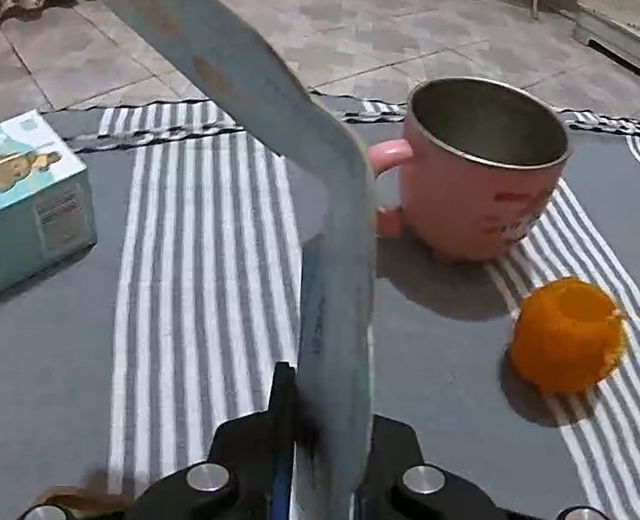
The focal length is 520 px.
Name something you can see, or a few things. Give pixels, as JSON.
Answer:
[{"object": "bent blue card", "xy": [265, 86]}]

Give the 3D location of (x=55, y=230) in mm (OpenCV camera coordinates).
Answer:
(-122, -13, 220)

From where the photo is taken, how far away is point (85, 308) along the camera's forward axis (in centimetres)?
21.4

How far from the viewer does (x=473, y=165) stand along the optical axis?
7.83 inches

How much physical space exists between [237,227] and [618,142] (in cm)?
29.7

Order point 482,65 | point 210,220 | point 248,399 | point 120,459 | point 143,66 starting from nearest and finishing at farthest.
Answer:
point 120,459 < point 248,399 < point 210,220 < point 143,66 < point 482,65

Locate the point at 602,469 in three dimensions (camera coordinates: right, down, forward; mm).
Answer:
(113, 84, 177)

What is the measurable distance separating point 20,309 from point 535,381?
22.6 centimetres

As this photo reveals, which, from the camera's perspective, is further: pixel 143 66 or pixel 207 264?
pixel 143 66

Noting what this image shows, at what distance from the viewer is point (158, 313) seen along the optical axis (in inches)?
8.54

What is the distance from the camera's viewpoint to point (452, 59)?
157.6 cm

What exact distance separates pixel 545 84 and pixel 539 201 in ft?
5.145

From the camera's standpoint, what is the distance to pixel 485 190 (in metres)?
0.205

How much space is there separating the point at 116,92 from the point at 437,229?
1283 mm

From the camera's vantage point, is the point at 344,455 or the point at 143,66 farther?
the point at 143,66

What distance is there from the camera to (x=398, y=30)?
171.0 centimetres

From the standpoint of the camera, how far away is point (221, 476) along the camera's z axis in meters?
0.074

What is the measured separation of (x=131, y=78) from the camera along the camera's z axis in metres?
1.340
